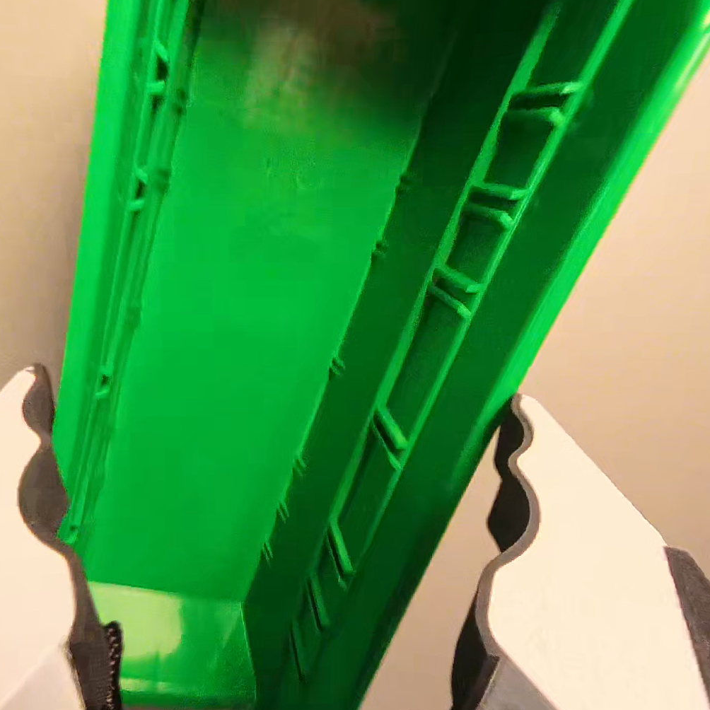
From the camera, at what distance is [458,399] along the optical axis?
149 millimetres

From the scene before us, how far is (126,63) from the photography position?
0.366ft

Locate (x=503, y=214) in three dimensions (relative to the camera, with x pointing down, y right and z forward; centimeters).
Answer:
(-3.3, 3.5, 15.3)

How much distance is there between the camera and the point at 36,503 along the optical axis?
0.087 metres

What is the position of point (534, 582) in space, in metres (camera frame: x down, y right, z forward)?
(0.033, 0.025, 0.080)

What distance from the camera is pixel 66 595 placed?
0.067 m

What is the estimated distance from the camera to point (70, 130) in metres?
0.212

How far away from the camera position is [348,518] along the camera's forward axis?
0.183 meters

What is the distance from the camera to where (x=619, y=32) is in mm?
140

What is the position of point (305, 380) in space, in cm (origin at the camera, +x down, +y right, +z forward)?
(1.2, -2.1, 22.1)

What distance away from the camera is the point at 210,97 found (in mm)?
184

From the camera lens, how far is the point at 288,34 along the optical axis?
0.184 m
